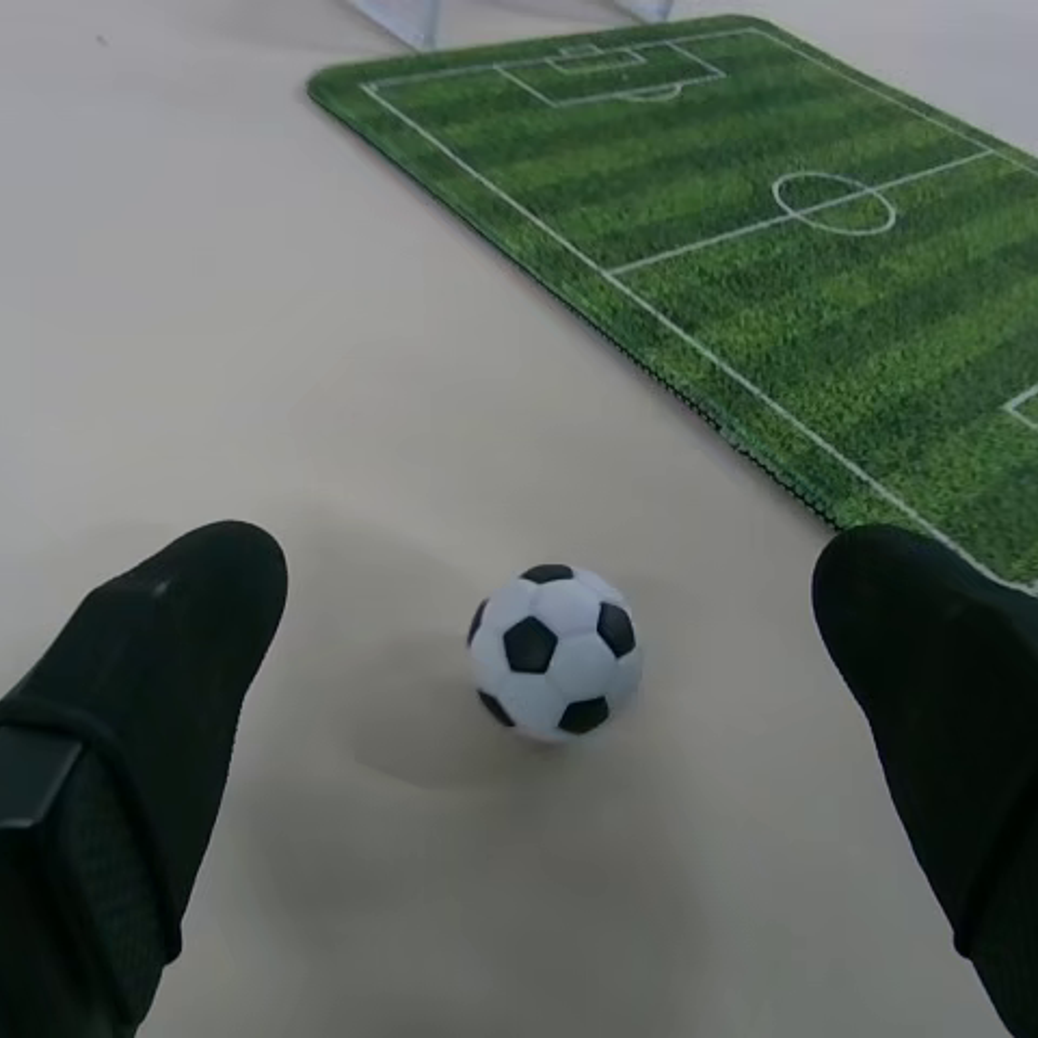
grip width for the soccer ball (centimeters)	2.2
the soccer ball depth (from camera) (centimeters)	10.9
